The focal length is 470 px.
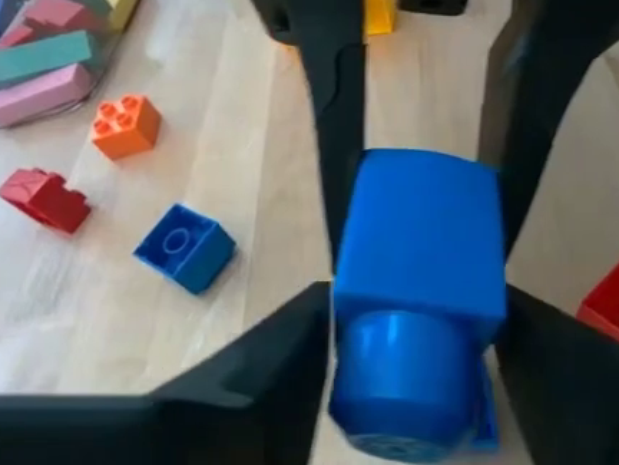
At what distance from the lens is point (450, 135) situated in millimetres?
226

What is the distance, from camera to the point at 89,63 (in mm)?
373

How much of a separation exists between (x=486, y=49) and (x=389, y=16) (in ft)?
0.224

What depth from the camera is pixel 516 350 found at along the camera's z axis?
0.284 feet

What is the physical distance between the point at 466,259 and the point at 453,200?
0.014 metres

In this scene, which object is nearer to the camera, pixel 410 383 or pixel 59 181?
pixel 410 383

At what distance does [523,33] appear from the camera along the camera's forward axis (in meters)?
0.098

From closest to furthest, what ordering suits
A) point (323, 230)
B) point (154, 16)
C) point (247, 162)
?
point (323, 230), point (247, 162), point (154, 16)

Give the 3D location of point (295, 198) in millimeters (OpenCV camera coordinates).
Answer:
(-6, -17, 241)

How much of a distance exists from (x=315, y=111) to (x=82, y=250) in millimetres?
220

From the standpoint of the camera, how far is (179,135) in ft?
1.006

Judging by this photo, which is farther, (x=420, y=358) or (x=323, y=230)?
(x=323, y=230)

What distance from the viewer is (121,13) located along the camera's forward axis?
1.361 feet

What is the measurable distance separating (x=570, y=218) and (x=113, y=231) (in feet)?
0.782

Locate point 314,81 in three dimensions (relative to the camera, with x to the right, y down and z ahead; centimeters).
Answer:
(0.1, -3.3, 10.3)

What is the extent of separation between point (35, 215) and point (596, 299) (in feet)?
0.956

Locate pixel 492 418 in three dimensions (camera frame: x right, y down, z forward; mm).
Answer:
(61, 62, 149)

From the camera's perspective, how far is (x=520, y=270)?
176mm

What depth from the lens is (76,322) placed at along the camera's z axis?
251 millimetres

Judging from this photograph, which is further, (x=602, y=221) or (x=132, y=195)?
(x=132, y=195)

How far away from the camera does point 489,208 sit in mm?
91

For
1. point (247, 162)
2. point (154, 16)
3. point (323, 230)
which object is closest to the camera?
point (323, 230)
